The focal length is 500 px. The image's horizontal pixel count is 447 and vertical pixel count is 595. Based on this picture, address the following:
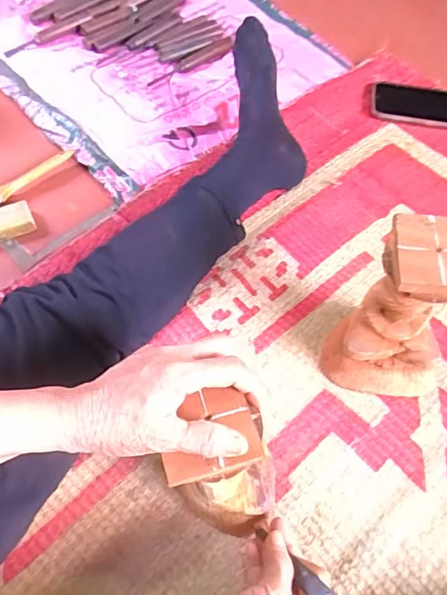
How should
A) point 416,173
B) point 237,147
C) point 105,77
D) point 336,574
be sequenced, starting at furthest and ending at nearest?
point 105,77, point 416,173, point 237,147, point 336,574

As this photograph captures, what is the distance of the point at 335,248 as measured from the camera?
0.631 meters

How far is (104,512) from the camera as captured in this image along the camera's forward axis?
1.565ft

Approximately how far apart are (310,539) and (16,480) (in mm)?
269

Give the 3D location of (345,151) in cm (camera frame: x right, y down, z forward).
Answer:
(16.9, -20.2, 70.9)

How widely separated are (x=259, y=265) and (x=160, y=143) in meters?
0.247

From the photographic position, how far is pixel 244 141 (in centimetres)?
62.9

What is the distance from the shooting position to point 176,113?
749mm

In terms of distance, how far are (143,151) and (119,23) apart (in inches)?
11.97

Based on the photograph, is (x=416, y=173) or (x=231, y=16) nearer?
(x=416, y=173)

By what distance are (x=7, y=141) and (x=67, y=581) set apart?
1.931ft

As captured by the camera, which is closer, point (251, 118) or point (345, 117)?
point (251, 118)

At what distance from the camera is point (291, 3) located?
3.014 ft

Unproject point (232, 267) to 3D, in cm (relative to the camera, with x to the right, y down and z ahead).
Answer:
(1.0, -3.6, 61.2)

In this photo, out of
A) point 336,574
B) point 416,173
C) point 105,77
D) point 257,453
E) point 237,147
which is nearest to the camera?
point 257,453

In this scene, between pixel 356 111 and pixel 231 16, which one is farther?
pixel 231 16

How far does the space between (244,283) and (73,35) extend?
1.841 feet

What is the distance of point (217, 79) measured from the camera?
2.582ft

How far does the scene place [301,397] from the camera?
53.6 cm

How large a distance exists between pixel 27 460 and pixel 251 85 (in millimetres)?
504

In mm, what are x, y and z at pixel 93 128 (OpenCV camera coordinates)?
(-190, -247, 741)

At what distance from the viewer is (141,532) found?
46.9 centimetres

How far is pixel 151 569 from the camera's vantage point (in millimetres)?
452
